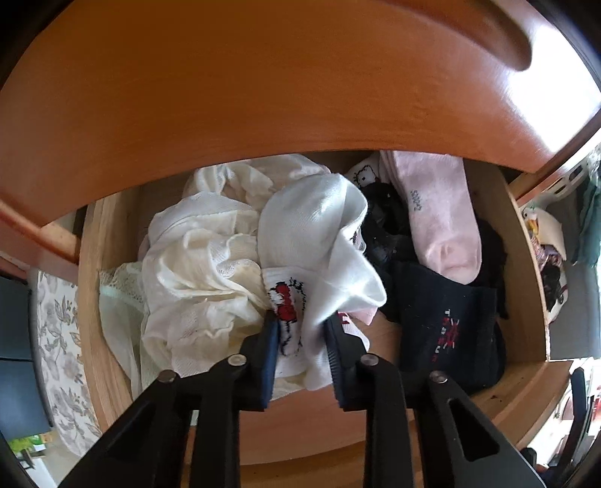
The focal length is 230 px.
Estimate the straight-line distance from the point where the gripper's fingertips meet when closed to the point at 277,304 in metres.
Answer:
0.022

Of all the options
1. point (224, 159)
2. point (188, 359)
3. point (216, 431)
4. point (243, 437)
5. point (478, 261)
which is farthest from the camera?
point (478, 261)

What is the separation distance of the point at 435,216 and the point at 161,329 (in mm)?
199

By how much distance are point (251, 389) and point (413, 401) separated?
0.060m

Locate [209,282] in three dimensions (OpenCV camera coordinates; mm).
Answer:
(-44, 12, 106)

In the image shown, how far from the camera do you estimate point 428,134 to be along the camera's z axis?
75 millimetres

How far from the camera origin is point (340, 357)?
0.084 metres

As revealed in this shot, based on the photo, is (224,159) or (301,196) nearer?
(224,159)

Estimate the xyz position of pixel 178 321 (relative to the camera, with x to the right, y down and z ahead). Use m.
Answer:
(-0.061, 0.032, 0.102)

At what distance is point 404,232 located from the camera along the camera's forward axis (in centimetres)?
16.1

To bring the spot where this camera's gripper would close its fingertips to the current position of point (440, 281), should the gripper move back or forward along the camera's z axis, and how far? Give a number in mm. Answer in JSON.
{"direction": "forward", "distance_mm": 21}

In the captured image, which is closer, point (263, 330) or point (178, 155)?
point (178, 155)

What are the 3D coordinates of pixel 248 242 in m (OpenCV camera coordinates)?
(-0.028, -0.008, 0.122)

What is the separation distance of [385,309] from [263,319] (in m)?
0.094

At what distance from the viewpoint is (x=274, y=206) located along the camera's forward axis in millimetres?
123

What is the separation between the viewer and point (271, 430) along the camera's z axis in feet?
0.447

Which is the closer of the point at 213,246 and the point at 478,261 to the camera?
the point at 213,246

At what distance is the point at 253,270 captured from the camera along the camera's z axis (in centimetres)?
11.7

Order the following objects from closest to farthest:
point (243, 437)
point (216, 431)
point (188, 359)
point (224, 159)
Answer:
point (216, 431) < point (224, 159) < point (188, 359) < point (243, 437)

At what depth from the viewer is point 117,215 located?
0.139 metres

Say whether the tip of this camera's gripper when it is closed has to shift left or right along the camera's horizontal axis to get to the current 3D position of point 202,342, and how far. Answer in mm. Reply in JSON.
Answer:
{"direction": "left", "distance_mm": 48}

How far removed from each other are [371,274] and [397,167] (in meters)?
0.103

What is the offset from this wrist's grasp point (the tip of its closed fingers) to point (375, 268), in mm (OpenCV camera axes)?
(55, -27, 29)

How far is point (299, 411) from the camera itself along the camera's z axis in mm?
143

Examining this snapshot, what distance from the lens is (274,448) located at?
0.432 ft

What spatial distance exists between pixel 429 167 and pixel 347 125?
0.130 m

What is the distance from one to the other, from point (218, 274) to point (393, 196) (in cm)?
13.9
